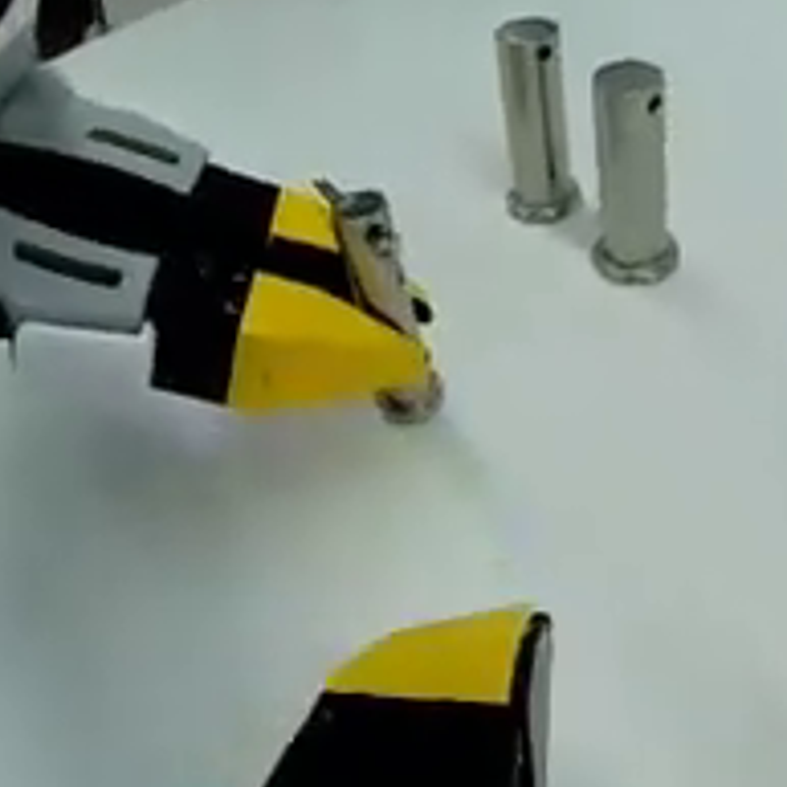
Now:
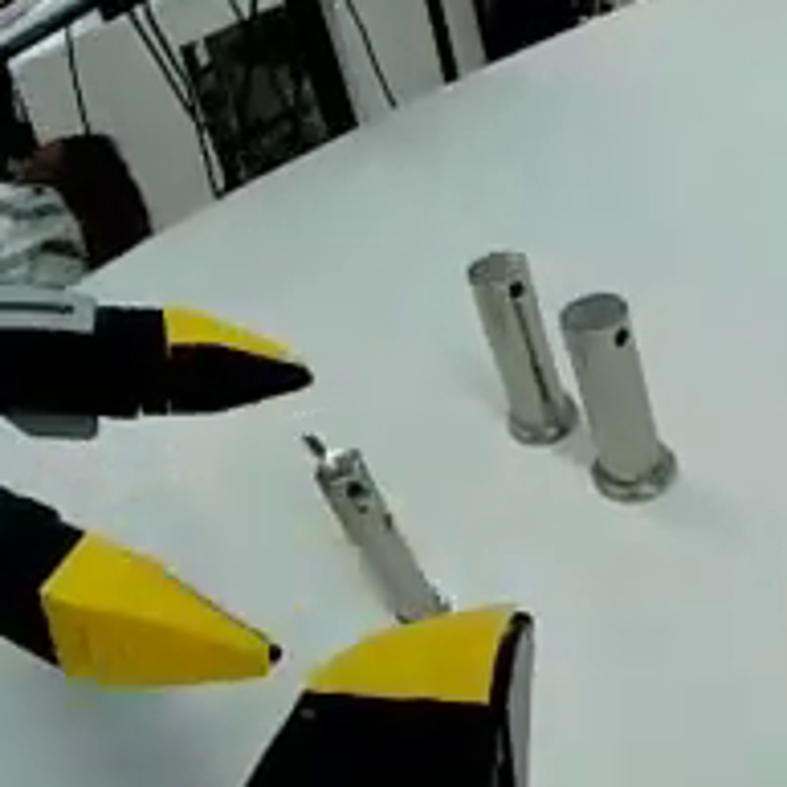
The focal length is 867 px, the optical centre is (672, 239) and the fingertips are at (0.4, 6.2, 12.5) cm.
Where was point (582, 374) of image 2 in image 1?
[605, 141]
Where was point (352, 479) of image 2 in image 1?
[372, 220]
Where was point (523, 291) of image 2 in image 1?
[550, 58]
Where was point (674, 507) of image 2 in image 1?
[674, 294]
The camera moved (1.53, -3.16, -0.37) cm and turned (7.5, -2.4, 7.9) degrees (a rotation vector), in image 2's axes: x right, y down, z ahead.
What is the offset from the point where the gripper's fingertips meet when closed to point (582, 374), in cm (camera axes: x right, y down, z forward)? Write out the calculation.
Same point in image 1: (605, 141)
Lens distortion: small
Corrected for the turn = (605, 141) rotated by (-7.5, 2.4, -7.9) degrees = (637, 262)
Parallax in y = 262 - 374 = -112 px
Pixels from centre = 262 - 239 = 23 px
Depth = (focal length * move down - pixels from centre * move ahead) / parallax = (867 * (-3.16) - 23 * (-0.37)) / (-112) = (-2739.72 - (-8.51)) / (-112) = -2731.21 / (-112) = 24.4 cm
Right of the camera = (x - centre x) * depth / focal length = (582 - 672) * 24.4 / 867 = -2.5 cm
Down from the camera = (y - centre y) * depth / focal length = (374 - 239) * 24.4 / 867 = 3.8 cm
From the fingertips = (right, down, depth) - fingertips = (-2.5, 3.8, 24.4) - (0.4, 6.2, 12.5) = (-2.9, -2.4, 11.9) cm
Is that point where the fingertips would close? no
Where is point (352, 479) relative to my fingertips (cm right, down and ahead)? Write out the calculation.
Same point in image 1: (372, 220)
Lens distortion: too large to triangulate
Depth ~ 19.5 cm
Right of the camera ~ -7.8 cm
Down from the camera ~ 5.8 cm
From the fingertips = (right, down, depth) - fingertips = (-7.8, 5.8, 19.5) - (0.4, 6.2, 12.5) = (-8.2, -0.4, 7.0) cm
Is that point where the fingertips would close? no
